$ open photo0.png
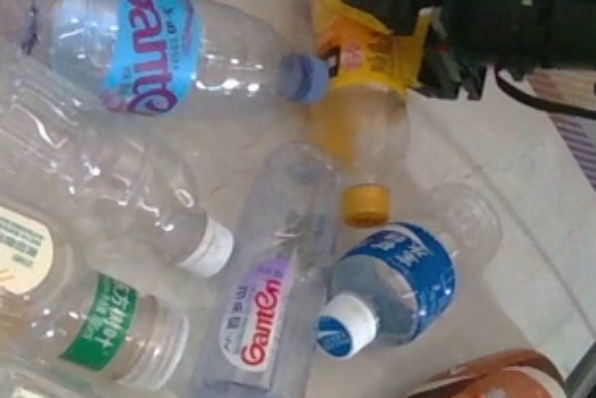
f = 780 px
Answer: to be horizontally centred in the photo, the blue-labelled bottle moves left.
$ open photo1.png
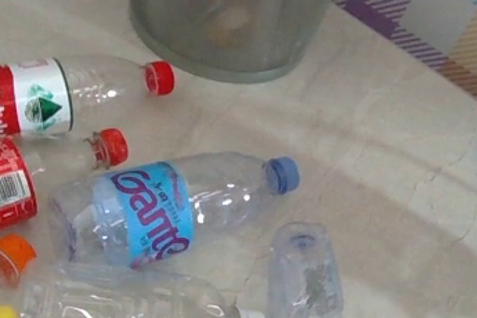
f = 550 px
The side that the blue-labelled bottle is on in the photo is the left.
